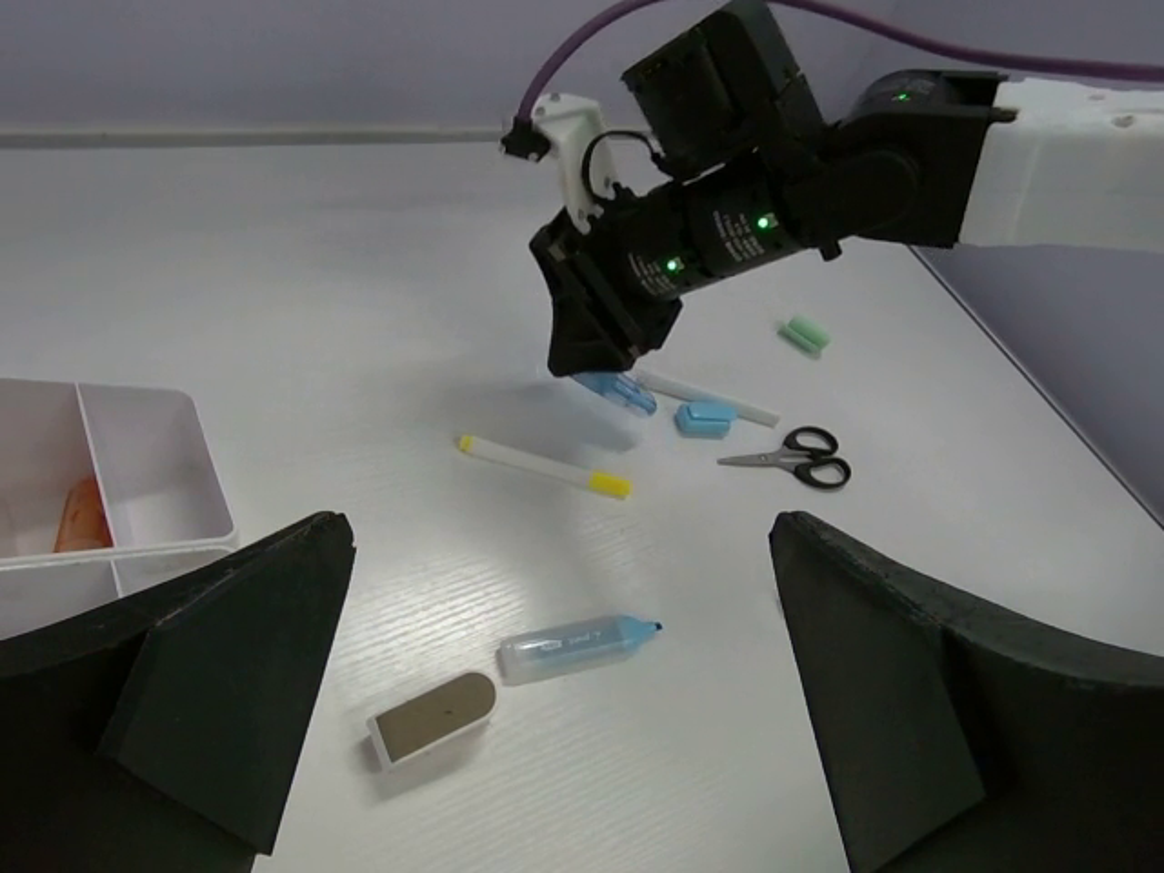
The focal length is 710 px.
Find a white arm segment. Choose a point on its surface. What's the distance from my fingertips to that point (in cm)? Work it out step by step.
Where the fingertips would meet: at (559, 524), depth ≈ 14.9 cm
White arm segment: at (1068, 173), depth ≈ 28.2 cm
Forward = object depth - fingertip depth = 28.2 - 14.9 = 13.3 cm
Right of the fingertips ≈ 19.9 cm
Down from the fingertips ≈ -12.6 cm
Distance = sqrt(forward^2 + right^2 + down^2) = sqrt(13.3^2 + 19.9^2 + (-12.6)^2) = 27.0 cm
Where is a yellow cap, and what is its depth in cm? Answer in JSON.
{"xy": [604, 482], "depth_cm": 49.8}
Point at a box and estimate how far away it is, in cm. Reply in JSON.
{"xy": [135, 437], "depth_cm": 37.1}
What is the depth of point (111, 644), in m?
0.079
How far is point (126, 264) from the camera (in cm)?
48.1
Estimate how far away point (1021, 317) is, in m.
0.807
